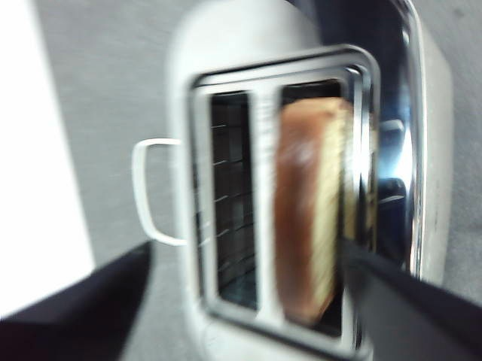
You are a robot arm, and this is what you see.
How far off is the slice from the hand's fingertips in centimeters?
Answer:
3.5
